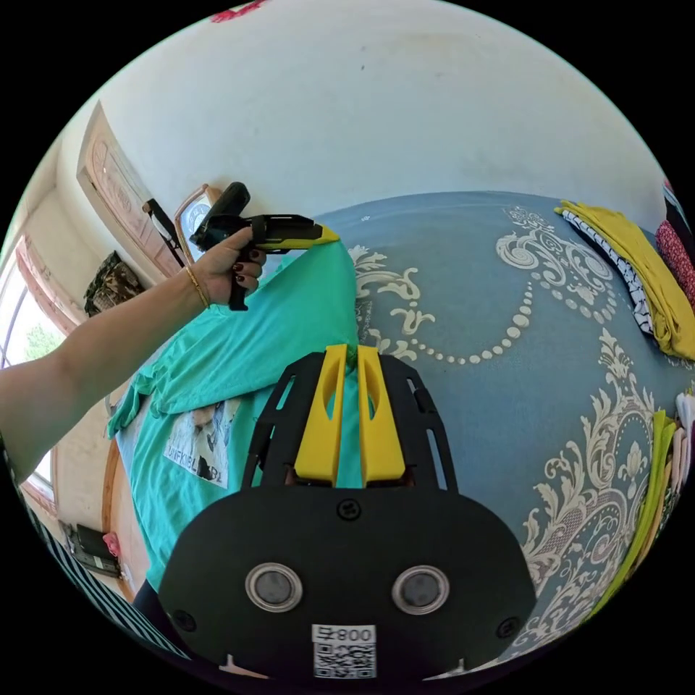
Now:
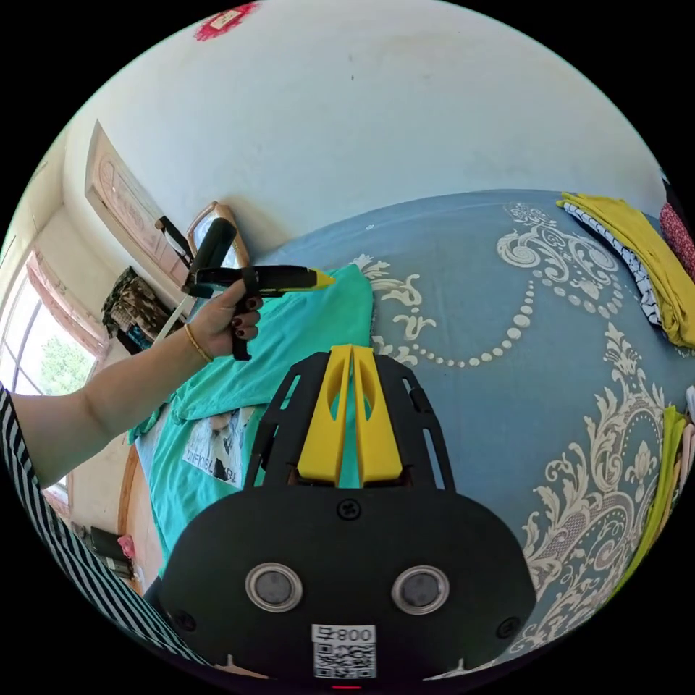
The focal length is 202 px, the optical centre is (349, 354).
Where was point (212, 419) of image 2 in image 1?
[195, 413]
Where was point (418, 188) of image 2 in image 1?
[417, 183]
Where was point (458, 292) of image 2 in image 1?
[457, 289]
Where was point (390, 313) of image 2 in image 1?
[387, 306]
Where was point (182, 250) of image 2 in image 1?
[168, 234]
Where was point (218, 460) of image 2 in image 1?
[202, 458]
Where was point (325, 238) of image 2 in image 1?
hidden
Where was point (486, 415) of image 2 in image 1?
[486, 413]
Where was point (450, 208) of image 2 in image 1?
[449, 206]
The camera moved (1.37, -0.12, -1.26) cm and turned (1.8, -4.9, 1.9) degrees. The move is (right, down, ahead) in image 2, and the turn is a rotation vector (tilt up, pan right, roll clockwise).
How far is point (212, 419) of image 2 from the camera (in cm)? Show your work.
In image 1: (195, 413)
Lens distortion: too large to triangulate
Depth by eye ≈ 29.7 cm
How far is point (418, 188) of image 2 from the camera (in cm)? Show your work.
In image 1: (417, 183)
Lens distortion: too large to triangulate
Depth by eye ≈ 42.8 cm
